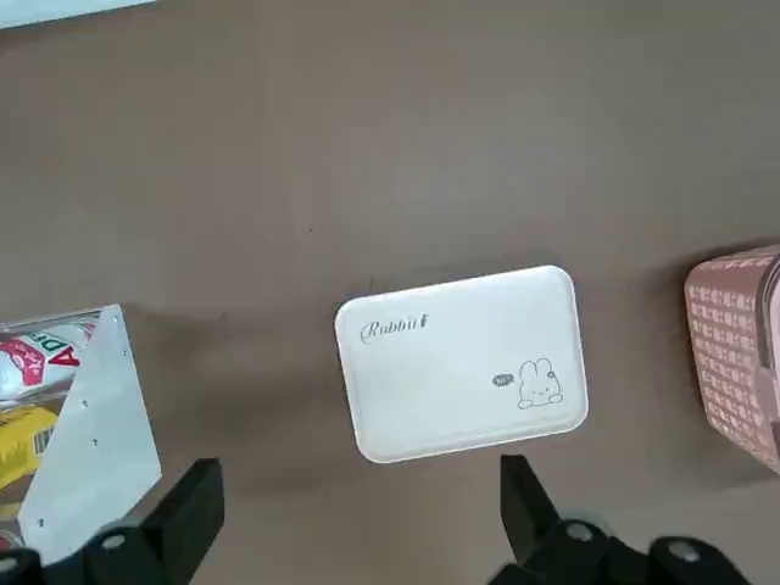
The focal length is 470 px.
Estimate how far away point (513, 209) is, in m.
0.592
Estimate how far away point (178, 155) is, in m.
0.579
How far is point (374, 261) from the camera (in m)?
0.597
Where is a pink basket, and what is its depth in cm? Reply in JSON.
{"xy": [736, 346], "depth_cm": 50.4}
